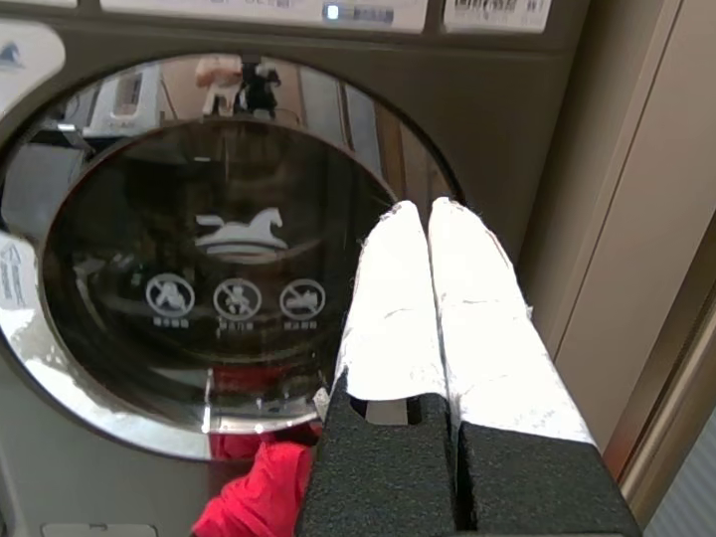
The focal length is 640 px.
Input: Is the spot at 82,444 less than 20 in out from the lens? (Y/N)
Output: N
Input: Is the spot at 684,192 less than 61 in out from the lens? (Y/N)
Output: Y
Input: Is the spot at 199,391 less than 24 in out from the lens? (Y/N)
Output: N
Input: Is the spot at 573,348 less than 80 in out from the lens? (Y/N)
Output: Y
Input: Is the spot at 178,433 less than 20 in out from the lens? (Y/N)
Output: N
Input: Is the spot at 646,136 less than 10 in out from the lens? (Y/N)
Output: N
